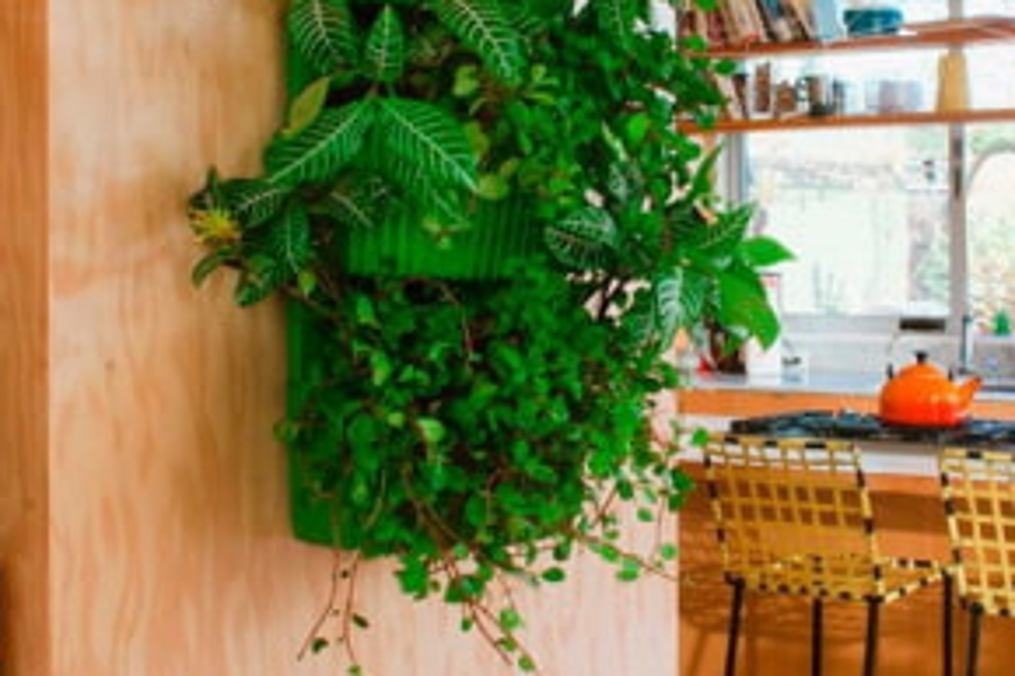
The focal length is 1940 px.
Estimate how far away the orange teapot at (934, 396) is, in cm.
432.0
